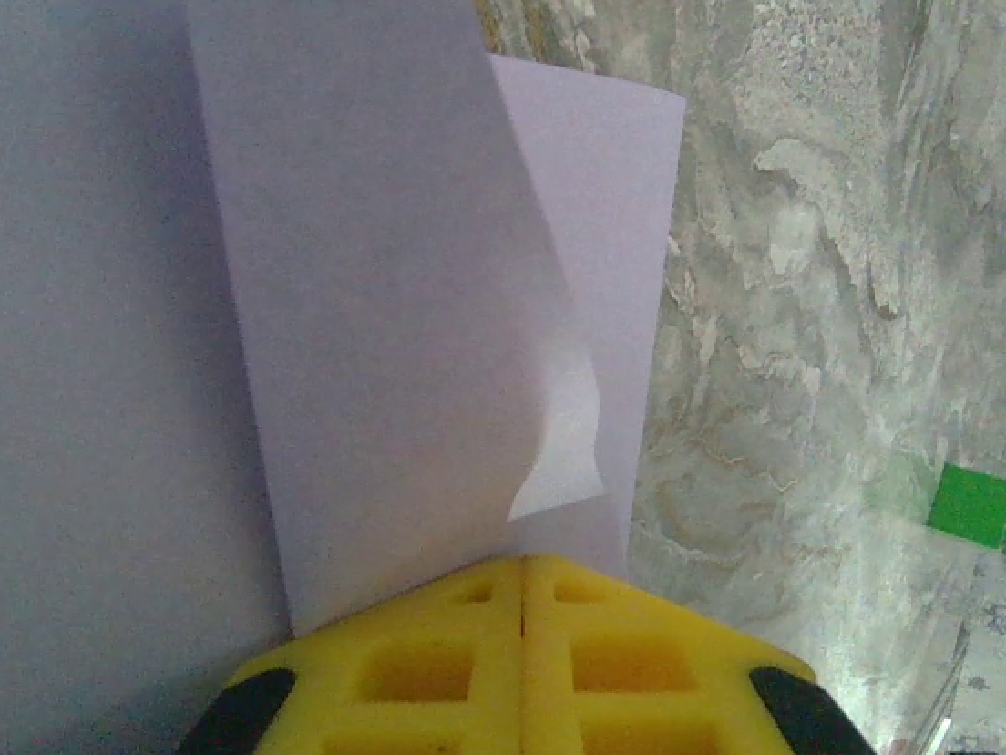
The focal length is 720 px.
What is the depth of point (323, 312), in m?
0.064
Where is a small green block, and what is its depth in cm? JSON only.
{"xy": [975, 504], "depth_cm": 32.3}
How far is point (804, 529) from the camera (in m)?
0.192
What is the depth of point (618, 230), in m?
0.095
